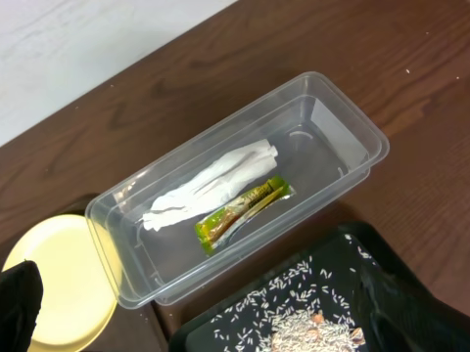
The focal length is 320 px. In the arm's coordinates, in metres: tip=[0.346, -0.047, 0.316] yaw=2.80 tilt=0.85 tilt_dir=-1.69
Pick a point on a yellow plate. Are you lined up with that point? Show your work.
Yellow plate: pixel (56, 244)
Spot straight below the gripper: (258, 303)
Error right in the image ≈ -0.288 m
Error up in the image ≈ 0.079 m
Image right, in the arm's axes = (cos(yaw), sin(yaw)) = (cos(2.80), sin(2.80)) = (-0.942, 0.335)
Image up, in the arm's axes = (-sin(yaw), cos(yaw)) = (-0.335, -0.942)
Move = error right · image right + error up · image up = -0.288 · (-0.942, 0.335) + 0.079 · (-0.335, -0.942) = (0.245, -0.171) m
Target = tip + move = (0.346, -0.047) + (0.245, -0.171) = (0.591, -0.218) m
Distance to move = √(0.245² + (-0.171)²) = 0.299 m
Lined up (within 0.02 m)? 0.299 ≥ 0.02, so no
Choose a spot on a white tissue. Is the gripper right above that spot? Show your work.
White tissue: pixel (246, 162)
Spot straight below the gripper: (258, 303)
Error right in the image ≈ -0.001 m
Error up in the image ≈ 0.174 m
Image right, in the arm's axes = (cos(yaw), sin(yaw)) = (cos(2.80), sin(2.80)) = (-0.942, 0.335)
Image up, in the arm's axes = (-sin(yaw), cos(yaw)) = (-0.335, -0.942)
Move = error right · image right + error up · image up = -0.001 · (-0.942, 0.335) + 0.174 · (-0.335, -0.942) = (-0.057, -0.164) m
Target = tip + move = (0.346, -0.047) + (-0.057, -0.164) = (0.289, -0.211) m
Distance to move = √((-0.057)² + (-0.164)²) = 0.174 m
Lined up (within 0.02 m)? 0.174 ≥ 0.02, so no
